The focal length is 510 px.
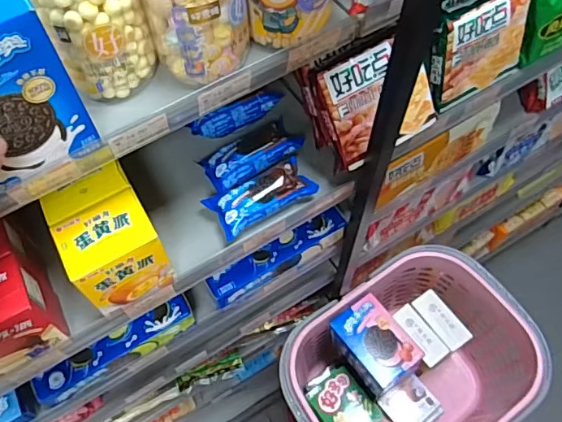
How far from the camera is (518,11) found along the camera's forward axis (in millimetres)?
571

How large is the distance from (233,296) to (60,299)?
23.4cm

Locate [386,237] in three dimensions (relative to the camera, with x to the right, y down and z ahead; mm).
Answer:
(187, 46, 926)

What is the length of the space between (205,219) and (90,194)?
0.150 meters

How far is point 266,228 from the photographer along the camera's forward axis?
1.919 feet

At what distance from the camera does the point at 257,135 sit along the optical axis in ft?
1.998

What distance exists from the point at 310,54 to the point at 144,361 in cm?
46.3

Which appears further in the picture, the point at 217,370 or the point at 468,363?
the point at 468,363

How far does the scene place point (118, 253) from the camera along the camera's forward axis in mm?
465

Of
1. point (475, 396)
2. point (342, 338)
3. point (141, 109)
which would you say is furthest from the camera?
point (475, 396)

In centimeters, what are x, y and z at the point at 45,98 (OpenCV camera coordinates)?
(-16.3, -7.7, 33.6)

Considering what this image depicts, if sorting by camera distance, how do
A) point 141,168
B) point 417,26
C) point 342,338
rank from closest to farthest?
point 417,26 → point 141,168 → point 342,338

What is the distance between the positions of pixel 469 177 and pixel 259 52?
62.8 cm

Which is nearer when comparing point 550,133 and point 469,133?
point 469,133

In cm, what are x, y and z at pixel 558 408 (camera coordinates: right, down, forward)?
(82.5, 58.6, 162.1)

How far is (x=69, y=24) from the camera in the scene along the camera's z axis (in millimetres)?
348

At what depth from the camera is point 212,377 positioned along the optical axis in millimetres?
987

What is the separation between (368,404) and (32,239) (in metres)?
0.686

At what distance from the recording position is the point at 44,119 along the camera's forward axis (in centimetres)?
35.0

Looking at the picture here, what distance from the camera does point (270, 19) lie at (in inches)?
16.40

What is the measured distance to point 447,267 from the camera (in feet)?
3.273

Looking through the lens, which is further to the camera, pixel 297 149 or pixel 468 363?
pixel 468 363

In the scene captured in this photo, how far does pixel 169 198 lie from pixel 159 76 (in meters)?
0.201
